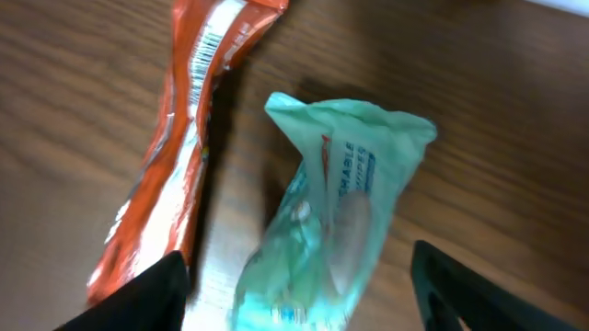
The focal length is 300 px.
[request] How far are you from the orange wrapper @ (x=185, y=156)? Measure from the fingertips. Answer in a sentence.
[reply] Measured at the fingertips, my distance to the orange wrapper @ (x=185, y=156) is 6.9 centimetres.
[request] Measure the sideways offset of the teal packet @ (x=340, y=202) from the jaws. Answer in a sentence.
[reply] The lateral offset of the teal packet @ (x=340, y=202) from the gripper fingertips is 2.0 centimetres to the right.
[request] If the end effector travels 1.3 centimetres straight along where it's pointed, does it stop short of the teal packet @ (x=340, y=202)?
[reply] Yes
